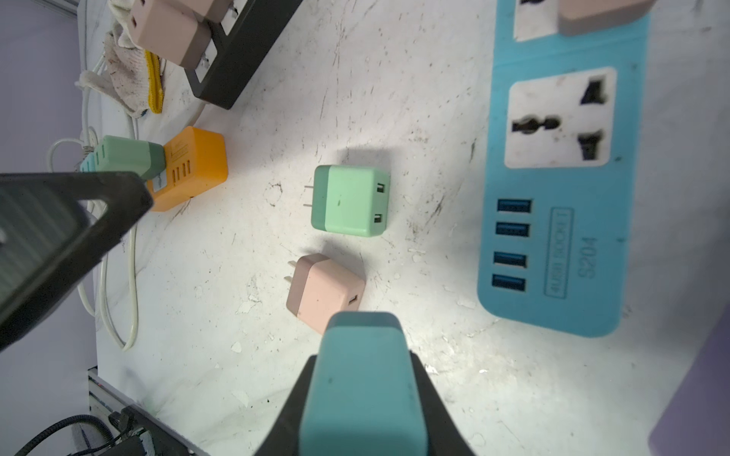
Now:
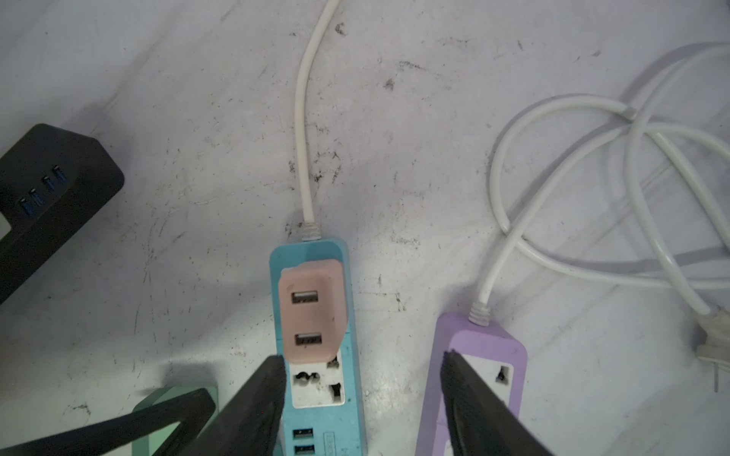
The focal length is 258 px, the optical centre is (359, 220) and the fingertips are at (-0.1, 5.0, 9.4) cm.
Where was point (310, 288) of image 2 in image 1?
out of view
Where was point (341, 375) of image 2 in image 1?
[610, 116]
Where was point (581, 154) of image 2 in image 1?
out of view
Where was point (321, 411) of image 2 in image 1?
[554, 174]
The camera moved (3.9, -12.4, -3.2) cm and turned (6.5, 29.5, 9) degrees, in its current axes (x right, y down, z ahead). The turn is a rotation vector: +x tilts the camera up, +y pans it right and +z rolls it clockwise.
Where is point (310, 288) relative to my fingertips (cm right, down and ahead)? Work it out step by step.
Same point in image 1: out of view, so can't triangulate
Estimated depth: about 11.9 cm
Right of the camera: about -2.3 cm
Down from the camera: about 2.9 cm
Offset = (right, down, depth) - fingertips = (-2.3, 2.9, 11.9) - (-0.1, 5.0, 9.4) = (-2.2, -2.1, 2.5) cm
Would the fingertips close on that exact spot? no
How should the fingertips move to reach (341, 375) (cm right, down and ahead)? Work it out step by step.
Same point in image 1: (610, 116)
Lens distortion: small
Without the rotation = (610, 116) rotated by (-6.5, -29.5, -9) degrees = (412, 151)
Parallax in y = 151 - 375 = -224 px
Pixels from centre = 151 - 220 = -69 px
Depth = (focal length * move down - pixels from centre * move ahead) / parallax = (258 * (-12.4) - (-69) * (-3.2)) / (-224) = (-3199.2 - 220.8) / (-224) = -3420 / (-224) = 15.3 cm
Right of the camera: about -1.0 cm
Down from the camera: about 8.6 cm
Offset = (right, down, depth) - fingertips = (-1.0, 8.6, 15.3) - (-0.1, 5.0, 9.4) = (-0.9, 3.6, 5.9) cm
Would the fingertips close on that exact spot? no
